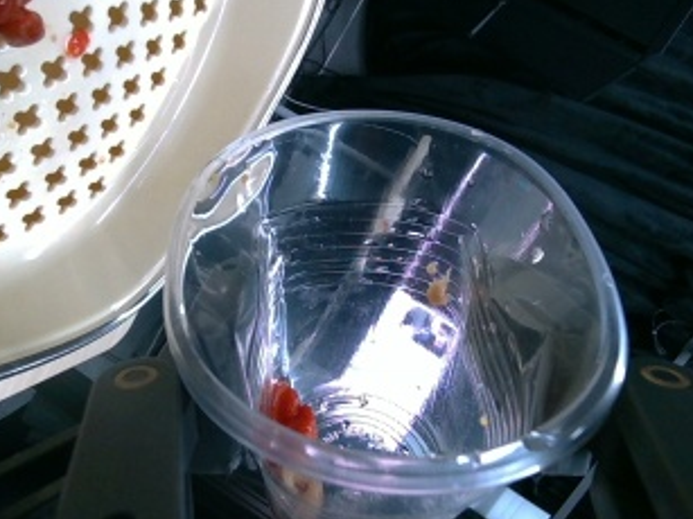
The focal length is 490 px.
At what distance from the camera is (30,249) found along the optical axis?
130 mm

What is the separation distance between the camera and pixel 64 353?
0.412 ft

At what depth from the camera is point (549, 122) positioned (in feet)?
6.876

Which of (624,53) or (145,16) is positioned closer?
(145,16)

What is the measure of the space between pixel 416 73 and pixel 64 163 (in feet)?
7.259

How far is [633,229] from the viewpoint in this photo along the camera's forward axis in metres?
2.121

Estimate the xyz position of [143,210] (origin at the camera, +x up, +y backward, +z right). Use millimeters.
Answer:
(16, -155, -66)

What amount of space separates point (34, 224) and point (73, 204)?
13 mm

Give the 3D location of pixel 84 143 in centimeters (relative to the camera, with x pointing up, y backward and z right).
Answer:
(3.2, -12.9, -7.1)

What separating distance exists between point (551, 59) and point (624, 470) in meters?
1.932

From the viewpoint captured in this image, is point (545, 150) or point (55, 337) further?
point (545, 150)

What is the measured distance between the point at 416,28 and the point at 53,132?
2.231 metres

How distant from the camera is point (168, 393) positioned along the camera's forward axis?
0.067 m

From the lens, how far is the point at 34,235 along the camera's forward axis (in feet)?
0.426

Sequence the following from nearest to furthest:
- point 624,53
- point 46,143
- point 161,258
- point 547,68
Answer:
point 46,143, point 161,258, point 624,53, point 547,68

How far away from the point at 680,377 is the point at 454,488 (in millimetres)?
38

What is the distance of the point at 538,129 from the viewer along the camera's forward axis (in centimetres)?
210.4

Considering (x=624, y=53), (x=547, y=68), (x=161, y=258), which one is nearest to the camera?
(x=161, y=258)

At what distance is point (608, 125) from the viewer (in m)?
2.069

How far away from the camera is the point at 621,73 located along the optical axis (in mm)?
1608

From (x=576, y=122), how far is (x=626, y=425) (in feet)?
7.530

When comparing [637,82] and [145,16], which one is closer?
[145,16]

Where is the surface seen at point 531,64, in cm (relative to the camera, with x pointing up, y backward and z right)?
(72.6, -184.2, 68.6)
